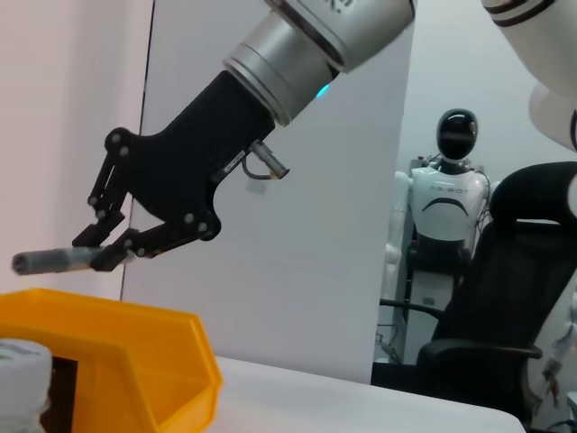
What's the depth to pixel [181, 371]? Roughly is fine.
Around 53 cm.

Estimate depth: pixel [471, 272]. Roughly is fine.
Around 186 cm.

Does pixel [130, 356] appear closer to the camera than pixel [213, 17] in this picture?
Yes.

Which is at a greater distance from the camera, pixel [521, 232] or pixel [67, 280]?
Pixel [521, 232].

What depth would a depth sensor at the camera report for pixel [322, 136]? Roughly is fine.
Around 81 cm.

